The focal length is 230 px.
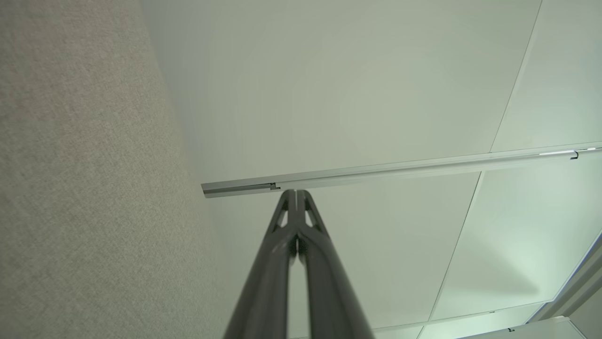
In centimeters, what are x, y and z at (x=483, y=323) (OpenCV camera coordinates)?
(123.8, 97.0, 149.3)

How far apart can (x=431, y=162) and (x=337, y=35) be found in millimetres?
525

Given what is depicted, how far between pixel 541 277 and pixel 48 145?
2.040 metres

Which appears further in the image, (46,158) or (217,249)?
(217,249)

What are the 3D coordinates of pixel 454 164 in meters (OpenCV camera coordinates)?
(0.545, -0.055, 0.808)

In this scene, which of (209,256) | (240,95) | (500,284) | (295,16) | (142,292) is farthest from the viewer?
(500,284)

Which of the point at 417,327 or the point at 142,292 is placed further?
the point at 417,327

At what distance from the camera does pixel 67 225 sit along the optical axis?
15.7cm

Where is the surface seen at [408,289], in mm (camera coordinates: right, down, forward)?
(559, 570, 1179)

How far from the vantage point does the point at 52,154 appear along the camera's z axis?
0.153 meters

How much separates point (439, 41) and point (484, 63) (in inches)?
6.44

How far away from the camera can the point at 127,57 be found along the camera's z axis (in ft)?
0.839

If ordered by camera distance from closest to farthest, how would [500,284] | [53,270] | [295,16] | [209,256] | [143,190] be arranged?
[53,270] → [143,190] → [209,256] → [295,16] → [500,284]

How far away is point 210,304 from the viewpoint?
15.16 inches

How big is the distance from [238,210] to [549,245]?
1549 mm

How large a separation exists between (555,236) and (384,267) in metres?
0.899

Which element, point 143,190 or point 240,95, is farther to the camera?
point 240,95

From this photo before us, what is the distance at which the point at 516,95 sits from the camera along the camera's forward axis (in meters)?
0.687

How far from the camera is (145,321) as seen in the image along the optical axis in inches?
8.70

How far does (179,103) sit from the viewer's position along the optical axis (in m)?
0.612

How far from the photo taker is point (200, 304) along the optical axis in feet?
1.132

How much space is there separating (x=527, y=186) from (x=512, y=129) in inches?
12.74

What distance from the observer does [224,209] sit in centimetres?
82.7
